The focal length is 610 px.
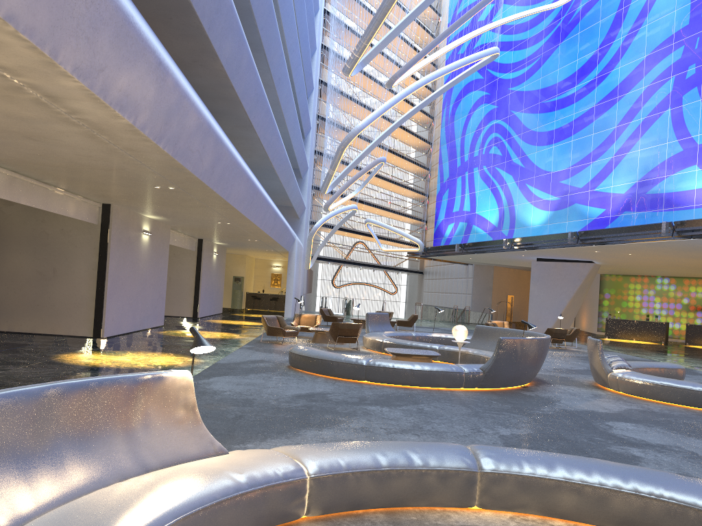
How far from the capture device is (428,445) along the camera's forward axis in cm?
493

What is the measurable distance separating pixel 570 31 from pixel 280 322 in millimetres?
21542

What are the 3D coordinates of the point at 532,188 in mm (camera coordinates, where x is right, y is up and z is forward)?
(9324, 4892, 31242)

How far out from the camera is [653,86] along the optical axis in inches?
946

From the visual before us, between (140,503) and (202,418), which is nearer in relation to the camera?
(140,503)

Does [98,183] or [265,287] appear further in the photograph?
[265,287]

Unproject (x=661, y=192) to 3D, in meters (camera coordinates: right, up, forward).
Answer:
(11.92, 3.49, 23.29)

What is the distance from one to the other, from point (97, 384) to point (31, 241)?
13.5 m

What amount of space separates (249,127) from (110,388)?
55.9 ft

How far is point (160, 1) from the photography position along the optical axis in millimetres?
11194

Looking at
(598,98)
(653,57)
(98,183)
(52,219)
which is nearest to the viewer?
(98,183)

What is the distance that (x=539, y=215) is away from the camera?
30.5 m

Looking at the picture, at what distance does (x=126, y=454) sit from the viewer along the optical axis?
12.6ft

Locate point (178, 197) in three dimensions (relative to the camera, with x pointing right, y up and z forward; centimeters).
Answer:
(-385, 192, 1355)

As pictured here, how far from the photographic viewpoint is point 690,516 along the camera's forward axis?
4.09 meters

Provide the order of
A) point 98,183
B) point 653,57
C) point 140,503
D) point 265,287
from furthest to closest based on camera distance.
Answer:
1. point 265,287
2. point 653,57
3. point 98,183
4. point 140,503

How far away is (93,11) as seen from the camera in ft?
17.7

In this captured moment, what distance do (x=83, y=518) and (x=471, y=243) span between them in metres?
31.6

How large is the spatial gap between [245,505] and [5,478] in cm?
136

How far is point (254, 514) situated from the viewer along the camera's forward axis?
152 inches

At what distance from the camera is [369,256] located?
51.6 m

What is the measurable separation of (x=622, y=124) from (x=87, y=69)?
24548 mm

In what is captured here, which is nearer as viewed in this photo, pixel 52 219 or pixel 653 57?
pixel 52 219
